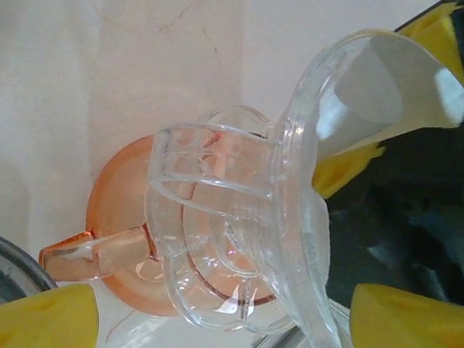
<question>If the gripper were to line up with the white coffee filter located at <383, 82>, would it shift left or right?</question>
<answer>right</answer>
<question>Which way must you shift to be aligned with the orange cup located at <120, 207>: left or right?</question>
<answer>left</answer>
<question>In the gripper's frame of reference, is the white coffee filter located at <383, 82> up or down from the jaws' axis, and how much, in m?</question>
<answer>0.035 up</answer>
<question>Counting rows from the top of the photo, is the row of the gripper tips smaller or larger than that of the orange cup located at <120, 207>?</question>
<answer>larger</answer>
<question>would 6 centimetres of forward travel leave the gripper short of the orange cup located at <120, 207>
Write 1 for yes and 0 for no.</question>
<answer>1</answer>
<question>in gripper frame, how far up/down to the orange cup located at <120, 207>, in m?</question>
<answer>0.056 down</answer>
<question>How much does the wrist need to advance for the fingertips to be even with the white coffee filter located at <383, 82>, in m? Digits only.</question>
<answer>0.061</answer>
